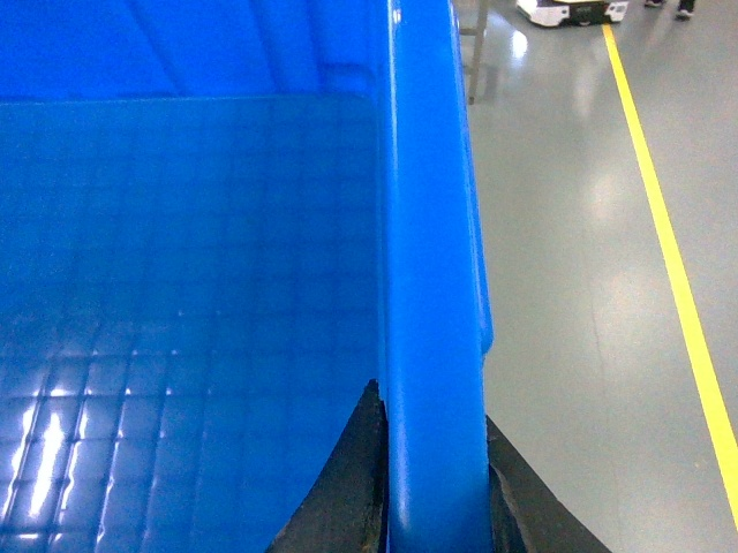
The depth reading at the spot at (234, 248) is 26 cm.
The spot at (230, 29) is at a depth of 24 cm.
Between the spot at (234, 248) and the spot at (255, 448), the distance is 11 cm.
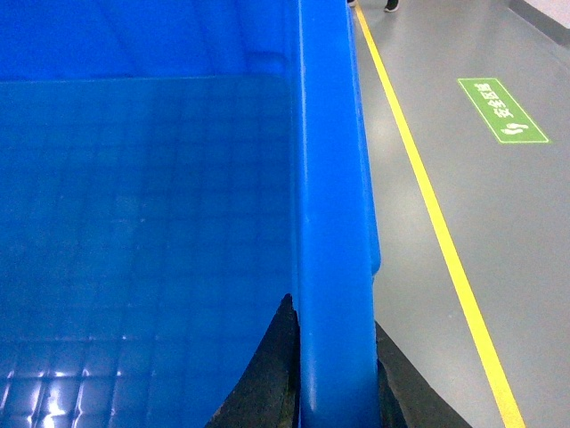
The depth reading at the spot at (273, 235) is 25 cm.
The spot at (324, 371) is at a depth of 7 cm.
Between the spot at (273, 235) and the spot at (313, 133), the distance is 16 cm.
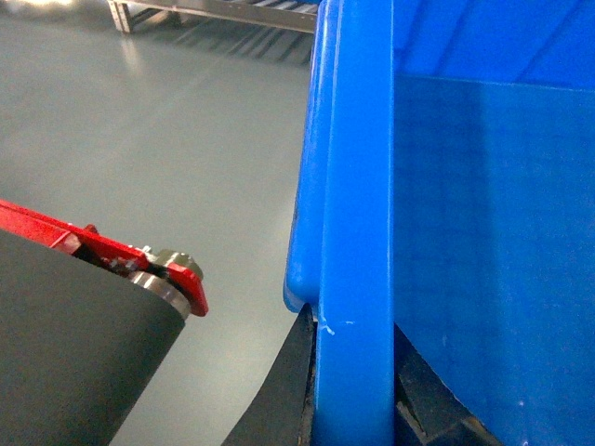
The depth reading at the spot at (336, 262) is 8 cm.
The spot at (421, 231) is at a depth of 26 cm.
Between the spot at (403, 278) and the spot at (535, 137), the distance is 15 cm.
